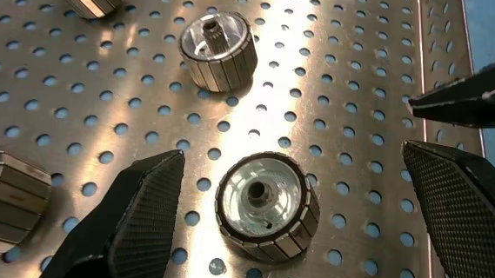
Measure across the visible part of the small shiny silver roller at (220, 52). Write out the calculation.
Actual span ~ 3.4 cm
Endpoints: (184, 59), (253, 46)
Apparent span = sqrt((253 - 184)**2 + (59 - 46)**2) = 70 px
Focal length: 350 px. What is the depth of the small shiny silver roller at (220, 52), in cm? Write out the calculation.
Distance from the camera = focal length * actual span / apparent span = 350 * 3.4 / 70 = 17.0 cm
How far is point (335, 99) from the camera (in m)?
0.18
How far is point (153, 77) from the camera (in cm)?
18.9
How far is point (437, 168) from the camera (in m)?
0.09
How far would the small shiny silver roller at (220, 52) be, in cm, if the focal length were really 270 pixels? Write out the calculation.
Distance from the camera = focal length * actual span / apparent span = 270 * 3.4 / 70 = 13.1 cm
